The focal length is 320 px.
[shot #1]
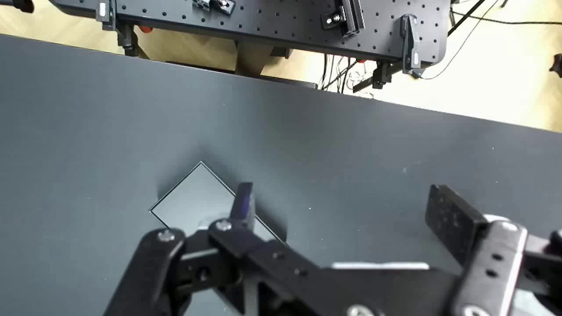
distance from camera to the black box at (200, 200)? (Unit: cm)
about 46.1 centimetres
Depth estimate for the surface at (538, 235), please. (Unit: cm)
about 65.8 centimetres
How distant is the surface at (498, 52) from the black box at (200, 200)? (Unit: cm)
about 166.1 centimetres
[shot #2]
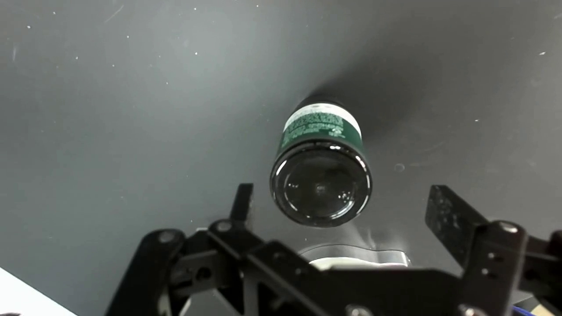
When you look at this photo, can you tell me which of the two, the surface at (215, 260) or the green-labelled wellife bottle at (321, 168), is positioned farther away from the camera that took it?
the green-labelled wellife bottle at (321, 168)
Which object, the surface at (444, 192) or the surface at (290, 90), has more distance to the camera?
the surface at (290, 90)
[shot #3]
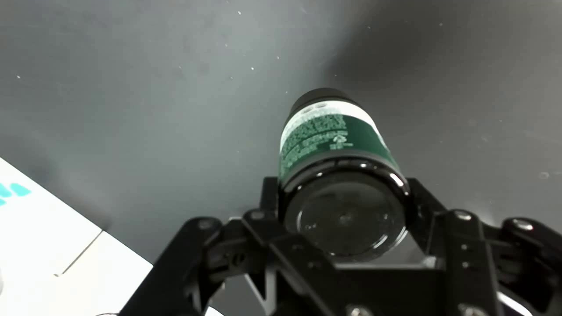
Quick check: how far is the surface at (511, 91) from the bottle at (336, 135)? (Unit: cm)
about 30.8 centimetres
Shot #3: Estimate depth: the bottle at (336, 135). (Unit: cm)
about 14.8 centimetres
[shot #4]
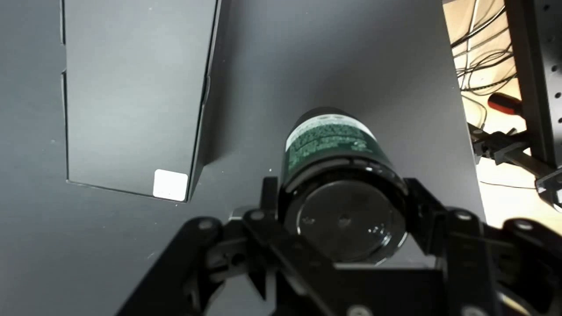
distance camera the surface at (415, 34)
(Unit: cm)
about 30.2 centimetres
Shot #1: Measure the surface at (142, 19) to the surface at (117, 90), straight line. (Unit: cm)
about 12.4 centimetres
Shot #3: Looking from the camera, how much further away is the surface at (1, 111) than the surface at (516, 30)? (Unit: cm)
about 9.1 centimetres
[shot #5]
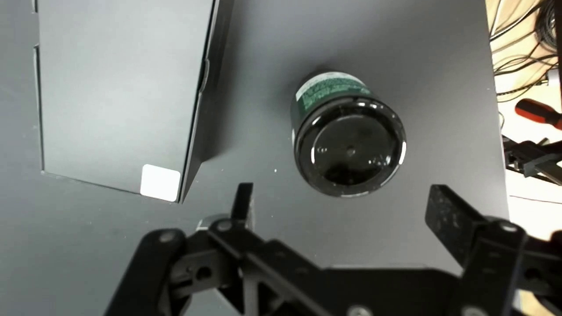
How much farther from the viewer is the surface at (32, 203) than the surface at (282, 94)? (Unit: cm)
about 4.9 centimetres
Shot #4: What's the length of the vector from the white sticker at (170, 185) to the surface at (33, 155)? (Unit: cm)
about 18.0 centimetres
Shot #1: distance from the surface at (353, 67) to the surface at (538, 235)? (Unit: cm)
about 97.8 centimetres
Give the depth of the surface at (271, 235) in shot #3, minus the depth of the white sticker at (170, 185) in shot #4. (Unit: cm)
-16.3 centimetres
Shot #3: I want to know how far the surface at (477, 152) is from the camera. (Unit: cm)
about 38.5 centimetres
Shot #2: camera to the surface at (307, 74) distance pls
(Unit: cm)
about 28.8 centimetres
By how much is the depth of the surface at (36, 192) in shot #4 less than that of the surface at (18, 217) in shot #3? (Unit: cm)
6.8 centimetres
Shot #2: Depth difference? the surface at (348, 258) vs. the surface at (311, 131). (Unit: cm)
about 18.6 centimetres
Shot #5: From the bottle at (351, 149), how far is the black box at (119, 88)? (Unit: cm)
about 15.0 centimetres
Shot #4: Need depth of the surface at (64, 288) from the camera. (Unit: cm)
about 41.6 centimetres
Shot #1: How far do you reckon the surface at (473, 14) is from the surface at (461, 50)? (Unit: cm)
about 16.7 centimetres
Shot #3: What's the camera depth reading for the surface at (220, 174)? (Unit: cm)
about 43.1 centimetres
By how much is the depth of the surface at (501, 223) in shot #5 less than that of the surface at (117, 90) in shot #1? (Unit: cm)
38.9 centimetres
